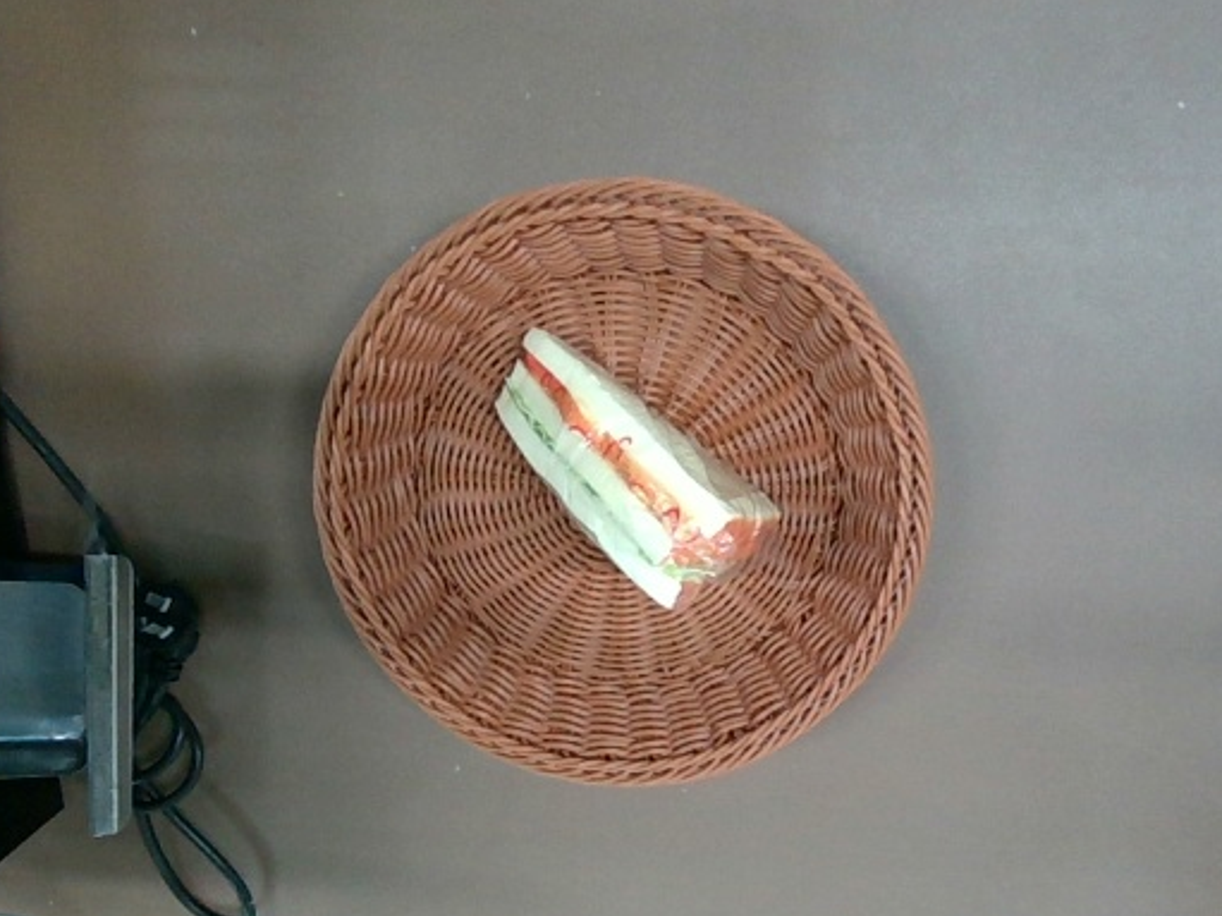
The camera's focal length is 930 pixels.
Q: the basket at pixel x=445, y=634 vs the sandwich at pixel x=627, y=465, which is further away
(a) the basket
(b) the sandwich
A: a
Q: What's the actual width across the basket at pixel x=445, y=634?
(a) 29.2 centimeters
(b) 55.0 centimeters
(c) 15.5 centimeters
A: a
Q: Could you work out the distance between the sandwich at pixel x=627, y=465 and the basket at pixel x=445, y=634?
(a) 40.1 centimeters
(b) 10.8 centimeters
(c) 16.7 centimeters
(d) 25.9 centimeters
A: c
